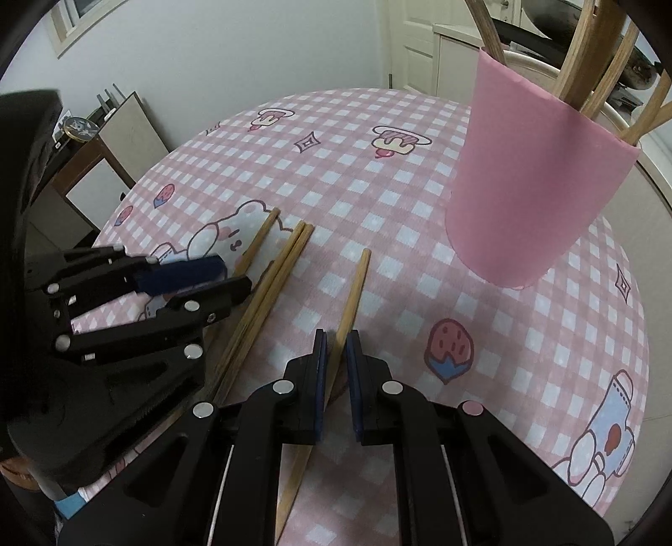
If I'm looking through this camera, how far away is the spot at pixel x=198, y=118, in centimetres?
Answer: Relative to the camera, the spot at pixel x=198, y=118 sits at a depth of 111.9 centimetres.
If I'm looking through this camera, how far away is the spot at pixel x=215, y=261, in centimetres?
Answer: Relative to the camera, the spot at pixel x=215, y=261 sits at a depth of 14.7 centimetres.
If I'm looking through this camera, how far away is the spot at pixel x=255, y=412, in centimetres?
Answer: Relative to the camera, the spot at pixel x=255, y=412 sits at a depth of 6.5 centimetres.
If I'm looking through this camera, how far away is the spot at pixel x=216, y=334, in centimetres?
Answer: Relative to the camera, the spot at pixel x=216, y=334 sits at a depth of 13.7 centimetres.
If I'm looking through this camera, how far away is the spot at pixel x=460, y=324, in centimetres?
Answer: Relative to the camera, the spot at pixel x=460, y=324 sits at a depth of 12.3 centimetres.
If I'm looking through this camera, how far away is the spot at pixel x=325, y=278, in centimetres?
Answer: Relative to the camera, the spot at pixel x=325, y=278 sits at a depth of 14.5 centimetres.
